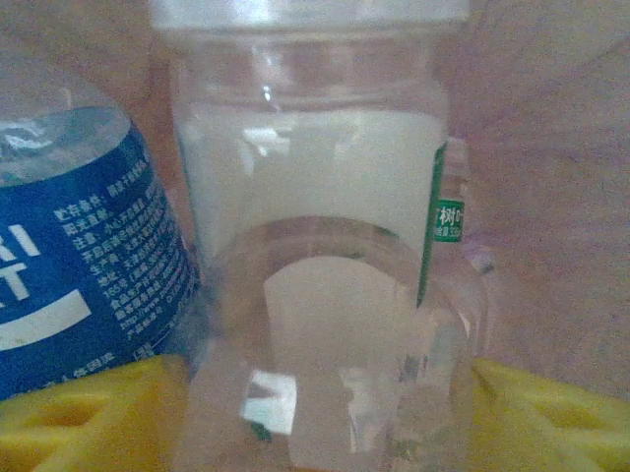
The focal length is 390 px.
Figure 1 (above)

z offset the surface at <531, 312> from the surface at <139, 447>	15 cm
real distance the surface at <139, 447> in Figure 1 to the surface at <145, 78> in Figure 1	22 cm
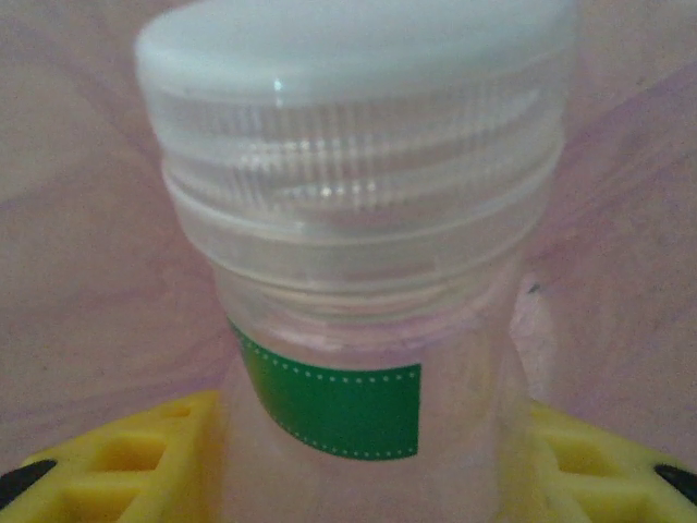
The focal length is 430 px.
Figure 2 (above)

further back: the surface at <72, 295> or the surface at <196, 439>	the surface at <72, 295>
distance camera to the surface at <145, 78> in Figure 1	23 cm
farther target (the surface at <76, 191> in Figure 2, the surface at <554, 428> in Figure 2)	the surface at <76, 191> in Figure 2
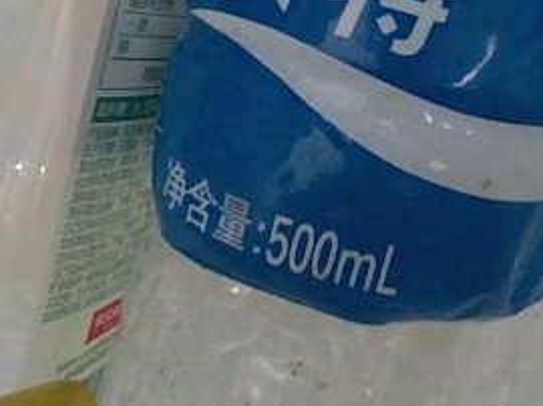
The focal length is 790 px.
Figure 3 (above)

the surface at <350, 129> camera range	8 cm
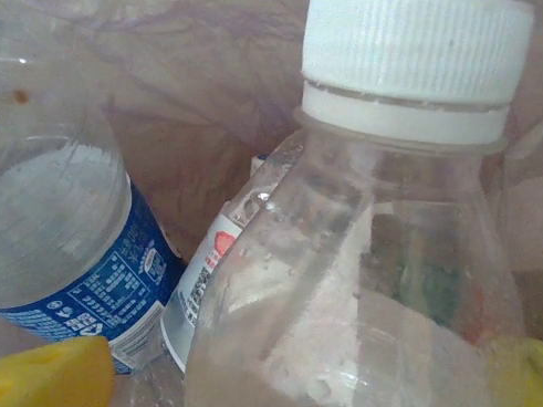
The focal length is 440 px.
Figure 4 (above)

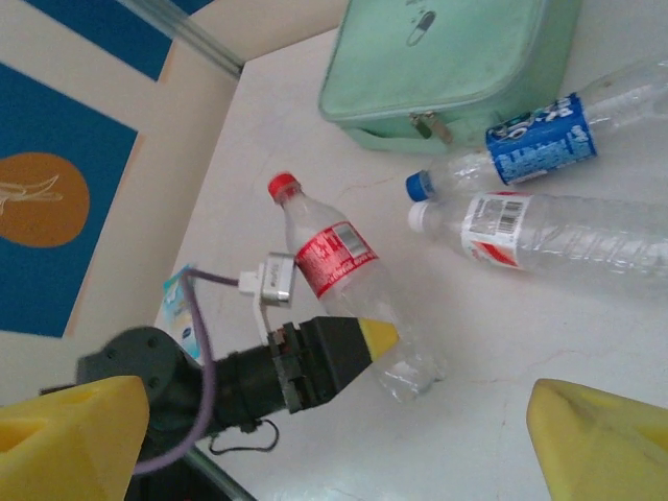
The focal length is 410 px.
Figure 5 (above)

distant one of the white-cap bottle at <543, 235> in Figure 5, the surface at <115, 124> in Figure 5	the surface at <115, 124> in Figure 5
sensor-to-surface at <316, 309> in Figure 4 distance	8 cm
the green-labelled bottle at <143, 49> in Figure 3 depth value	11 cm
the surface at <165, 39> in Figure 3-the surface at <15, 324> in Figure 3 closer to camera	the surface at <165, 39> in Figure 3
